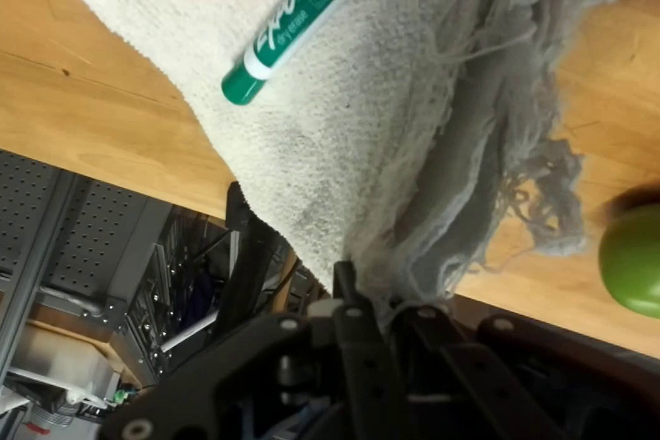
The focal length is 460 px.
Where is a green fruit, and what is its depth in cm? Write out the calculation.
Location: (643, 258)
Endpoints: (640, 207), (640, 312)
Apparent size = 312 - 207 = 105 px
Actual size ≈ 6.0 cm
Distance from the camera = focal length * actual size / apparent size = 460 * 6.0 / 105 = 26.3 cm
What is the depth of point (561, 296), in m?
0.398
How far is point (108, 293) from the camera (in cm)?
100.6
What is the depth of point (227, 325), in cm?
36.2
